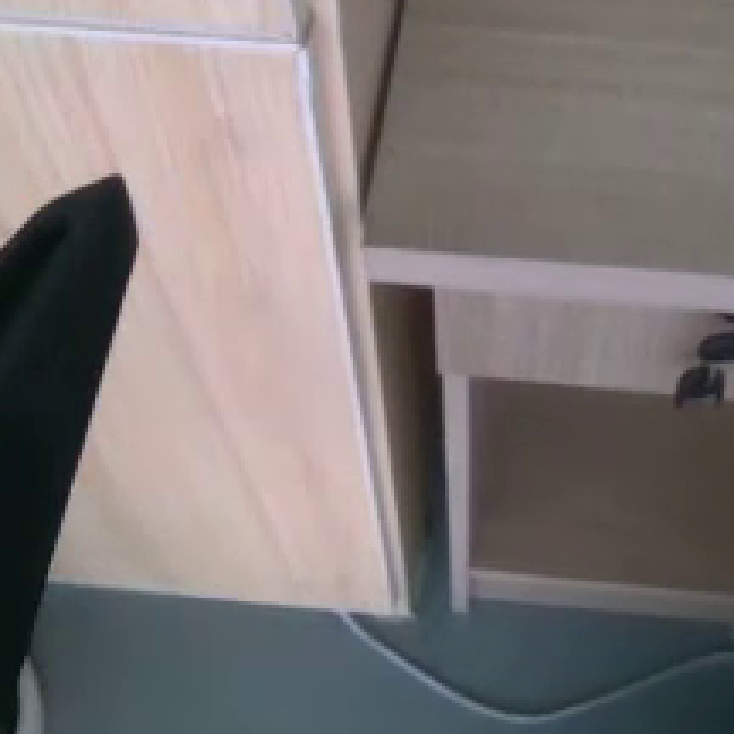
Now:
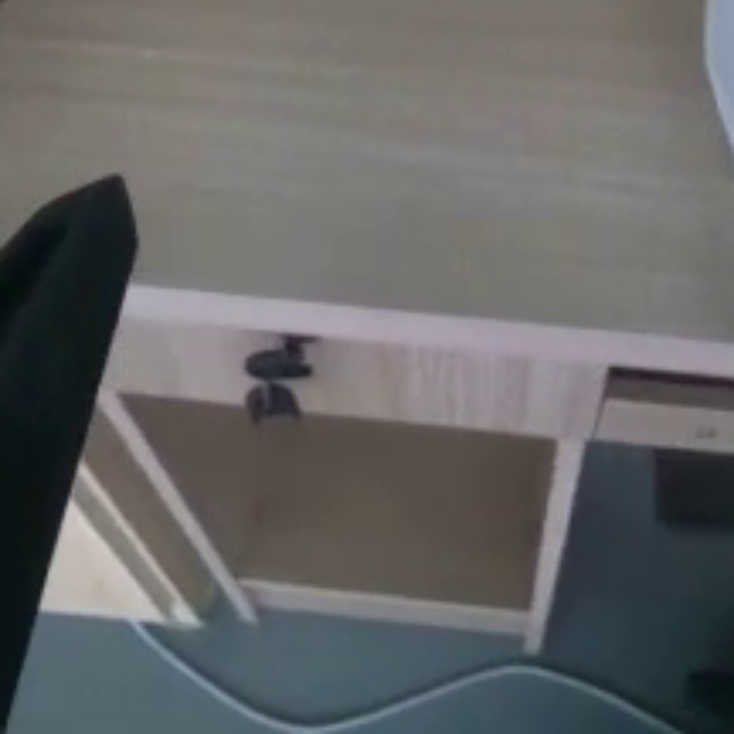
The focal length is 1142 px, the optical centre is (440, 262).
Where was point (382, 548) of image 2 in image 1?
[609, 537]
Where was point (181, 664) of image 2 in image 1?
[394, 655]
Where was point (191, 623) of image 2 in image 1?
[405, 615]
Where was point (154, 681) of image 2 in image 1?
[369, 672]
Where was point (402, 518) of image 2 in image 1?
[626, 506]
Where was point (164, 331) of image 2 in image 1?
[601, 313]
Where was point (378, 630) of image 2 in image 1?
[589, 619]
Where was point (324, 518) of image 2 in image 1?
[548, 508]
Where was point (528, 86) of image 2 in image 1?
out of view
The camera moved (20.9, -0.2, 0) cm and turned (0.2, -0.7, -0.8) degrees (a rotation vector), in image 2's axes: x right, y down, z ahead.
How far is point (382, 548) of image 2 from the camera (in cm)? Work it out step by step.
Match in image 1: (609, 537)
Lens distortion: small
With the camera's turn undone = (609, 537) rotated by (-0.2, 0.7, 0.8) degrees = (620, 544)
Disparity in x = 620 − 382 = 238 px
Pixels from centre = 620 − 440 = 180 px
Depth = (focal length × move right − pixels from centre × move ahead) ÷ disparity = (1142 × 20.9 − 180 × 0) ÷ 238 = (23867.8 − 0) ÷ 238 = 23867.8 ÷ 238 = 100.3 cm
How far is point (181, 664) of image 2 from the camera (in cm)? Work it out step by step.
Match in image 1: (394, 655)
Lens distortion: small
With the camera's turn undone = (394, 655) rotated by (-0.2, 0.7, 0.8) degrees = (402, 659)
Disparity in x = 402 − 181 = 221 px
Pixels from centre = 402 − 440 = -38 px
Depth = (focal length × move right − pixels from centre × move ahead) ÷ disparity = (1142 × 20.9 − (-38) × 0) ÷ 221 = (23867.8 − 0) ÷ 221 = 23867.8 ÷ 221 = 108.0 cm
